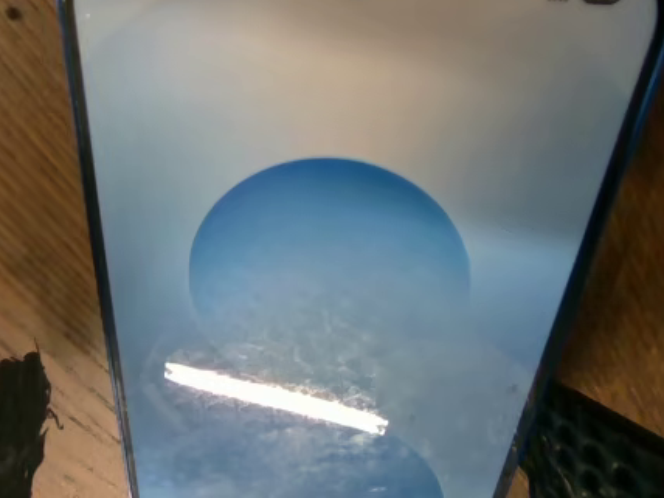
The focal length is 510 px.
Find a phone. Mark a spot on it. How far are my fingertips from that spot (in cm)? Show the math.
Where the fingertips would meet: at (284, 398), depth ≈ 9.5 cm
Phone: at (359, 101), depth ≈ 6.7 cm
Ahead = object depth - fingertip depth = 6.7 - 9.5 = -2.8 cm
Right of the fingertips ≈ 1.0 cm
Down from the fingertips ≈ -4.9 cm
Straight-line distance = sqrt(ahead^2 + right^2 + down^2) = sqrt((-2.8)^2 + 1.0^2 + (-4.9)^2) = 5.7 cm
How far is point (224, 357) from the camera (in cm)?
8.6
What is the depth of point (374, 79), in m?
0.07
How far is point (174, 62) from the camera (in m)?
0.07
